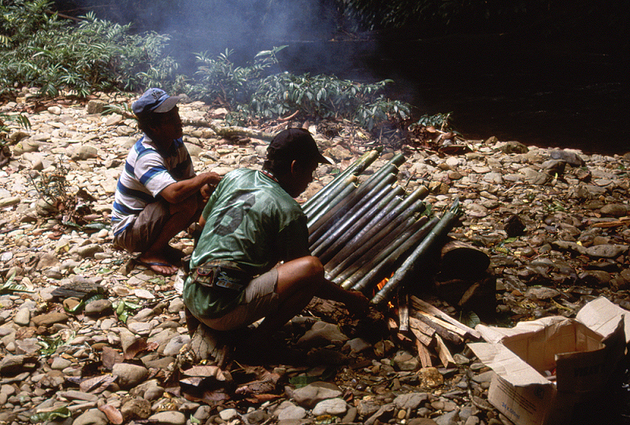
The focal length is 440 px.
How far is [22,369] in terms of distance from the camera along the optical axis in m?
2.24

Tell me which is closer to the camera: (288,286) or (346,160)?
(288,286)

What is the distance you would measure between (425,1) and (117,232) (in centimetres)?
955

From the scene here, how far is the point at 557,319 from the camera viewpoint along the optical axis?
2094mm

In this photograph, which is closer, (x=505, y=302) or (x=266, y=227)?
(x=266, y=227)

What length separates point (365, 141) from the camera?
20.5ft

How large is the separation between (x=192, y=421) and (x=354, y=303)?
1.05 m

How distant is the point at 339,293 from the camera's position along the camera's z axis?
245 cm

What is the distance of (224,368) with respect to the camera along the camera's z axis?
2.26m

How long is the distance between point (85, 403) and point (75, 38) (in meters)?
8.27

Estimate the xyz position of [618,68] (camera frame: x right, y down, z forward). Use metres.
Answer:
(6.08, -2.88, 8.73)

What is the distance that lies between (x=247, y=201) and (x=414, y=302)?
4.13ft

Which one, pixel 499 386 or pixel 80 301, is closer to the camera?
pixel 499 386

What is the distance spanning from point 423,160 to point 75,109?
17.2 ft

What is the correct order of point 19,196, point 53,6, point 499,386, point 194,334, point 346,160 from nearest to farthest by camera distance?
point 499,386, point 194,334, point 19,196, point 346,160, point 53,6

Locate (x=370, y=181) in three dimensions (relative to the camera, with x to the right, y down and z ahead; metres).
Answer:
(0.45, -0.25, 3.56)

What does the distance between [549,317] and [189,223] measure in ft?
8.10

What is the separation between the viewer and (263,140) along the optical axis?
5934 mm

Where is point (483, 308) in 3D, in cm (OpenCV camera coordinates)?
(108, 62, 281)

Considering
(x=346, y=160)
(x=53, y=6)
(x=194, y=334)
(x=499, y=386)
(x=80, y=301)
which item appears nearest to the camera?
(x=499, y=386)

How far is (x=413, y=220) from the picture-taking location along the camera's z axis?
3.08m

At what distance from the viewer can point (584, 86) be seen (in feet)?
28.2

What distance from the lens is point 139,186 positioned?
10.4 ft
